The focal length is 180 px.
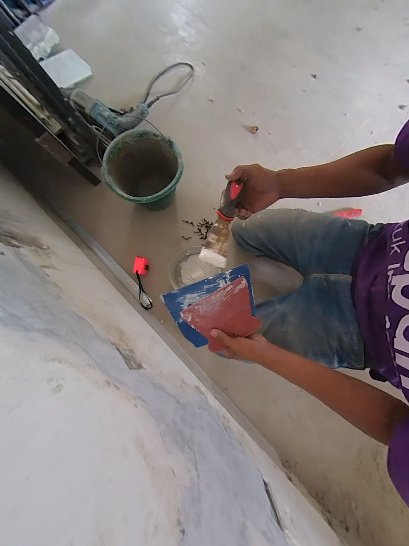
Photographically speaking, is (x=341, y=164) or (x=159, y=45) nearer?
(x=341, y=164)

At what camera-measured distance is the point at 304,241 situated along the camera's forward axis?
492 mm

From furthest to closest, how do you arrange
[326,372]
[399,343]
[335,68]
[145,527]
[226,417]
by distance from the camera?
[335,68] > [226,417] > [326,372] > [399,343] > [145,527]

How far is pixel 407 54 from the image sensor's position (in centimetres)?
92.9

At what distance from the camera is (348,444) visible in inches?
24.15

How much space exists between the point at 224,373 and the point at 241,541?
443mm

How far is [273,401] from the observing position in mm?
650

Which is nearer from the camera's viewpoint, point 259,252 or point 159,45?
point 259,252

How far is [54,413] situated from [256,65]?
4.891ft

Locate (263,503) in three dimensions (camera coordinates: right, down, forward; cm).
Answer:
(11.2, 43.5, 33.4)

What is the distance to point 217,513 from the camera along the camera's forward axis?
230 mm

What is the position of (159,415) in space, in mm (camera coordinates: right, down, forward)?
(-73, 233, 289)

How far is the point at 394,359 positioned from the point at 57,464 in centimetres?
41.2

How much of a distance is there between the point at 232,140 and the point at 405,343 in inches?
37.33

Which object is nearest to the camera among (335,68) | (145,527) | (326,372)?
(145,527)

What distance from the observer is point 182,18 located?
92.5cm

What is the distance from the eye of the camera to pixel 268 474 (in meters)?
0.426

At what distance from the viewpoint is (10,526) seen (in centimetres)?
11.1

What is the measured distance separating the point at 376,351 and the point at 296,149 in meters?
0.916

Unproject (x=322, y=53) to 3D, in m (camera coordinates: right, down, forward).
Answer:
(0.630, -1.178, 0.947)

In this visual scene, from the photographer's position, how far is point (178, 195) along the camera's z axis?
75.8 cm

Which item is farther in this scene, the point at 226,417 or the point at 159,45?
the point at 159,45

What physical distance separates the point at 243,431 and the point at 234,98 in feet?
4.390
